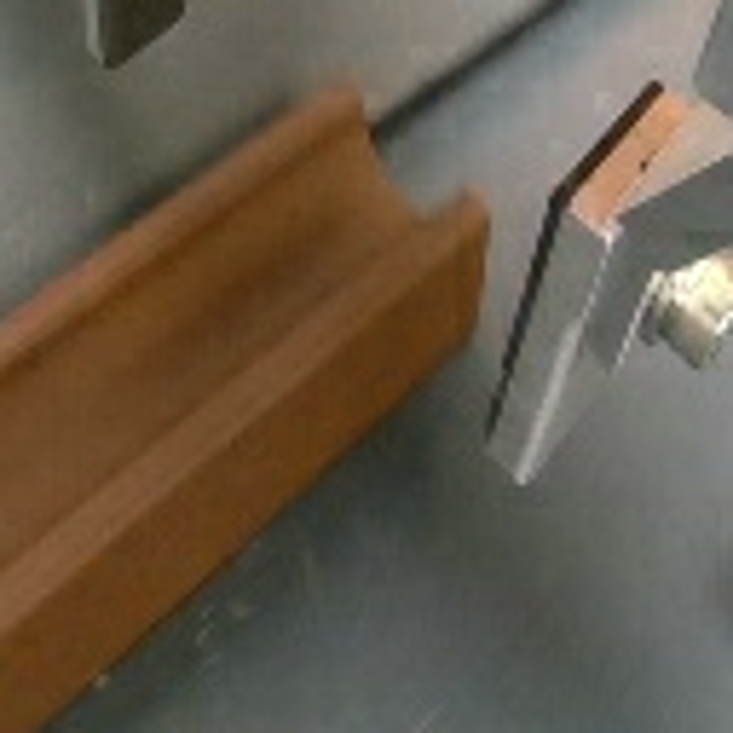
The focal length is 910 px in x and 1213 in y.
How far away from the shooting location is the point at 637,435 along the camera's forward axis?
19.5cm

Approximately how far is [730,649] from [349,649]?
6.9cm

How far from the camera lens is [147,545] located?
0.504 ft

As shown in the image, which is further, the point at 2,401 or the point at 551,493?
the point at 551,493

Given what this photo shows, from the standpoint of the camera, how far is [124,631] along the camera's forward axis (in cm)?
16.0

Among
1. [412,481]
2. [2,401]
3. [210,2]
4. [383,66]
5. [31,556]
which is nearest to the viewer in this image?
[31,556]

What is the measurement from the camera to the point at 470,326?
0.663 feet

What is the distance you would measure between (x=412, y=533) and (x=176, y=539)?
0.158 ft

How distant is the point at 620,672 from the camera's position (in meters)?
0.168

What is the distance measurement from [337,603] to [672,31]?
0.553 feet

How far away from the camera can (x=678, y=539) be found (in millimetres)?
183

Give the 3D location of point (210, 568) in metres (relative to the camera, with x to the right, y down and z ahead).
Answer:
(-0.030, 0.029, 0.172)

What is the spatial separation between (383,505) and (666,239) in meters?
0.086

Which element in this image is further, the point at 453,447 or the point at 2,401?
the point at 453,447

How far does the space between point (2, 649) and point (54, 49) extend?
0.100m

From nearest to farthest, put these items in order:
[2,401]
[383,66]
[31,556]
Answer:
[31,556]
[2,401]
[383,66]

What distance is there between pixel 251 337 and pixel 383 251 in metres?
0.034

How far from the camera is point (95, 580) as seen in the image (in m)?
0.148

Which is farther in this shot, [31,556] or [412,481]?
[412,481]

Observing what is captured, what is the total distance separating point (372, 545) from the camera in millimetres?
179

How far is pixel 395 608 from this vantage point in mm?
172

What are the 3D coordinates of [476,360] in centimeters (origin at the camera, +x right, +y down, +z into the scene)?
(2.4, -0.1, 20.4)

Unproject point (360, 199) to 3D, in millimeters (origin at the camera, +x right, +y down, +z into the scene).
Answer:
(-2, -28, 203)
